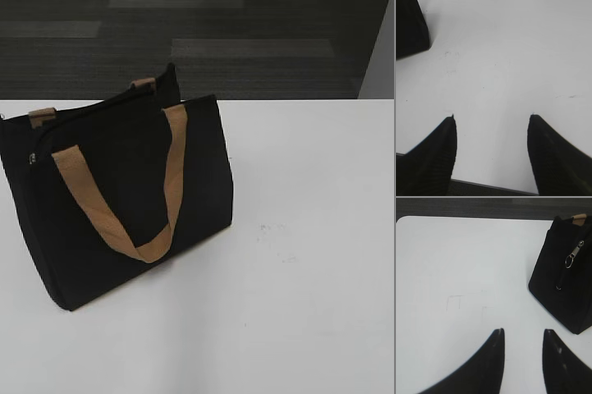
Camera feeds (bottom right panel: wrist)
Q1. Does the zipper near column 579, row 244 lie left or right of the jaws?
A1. right

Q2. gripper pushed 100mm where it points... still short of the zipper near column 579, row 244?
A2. Yep.

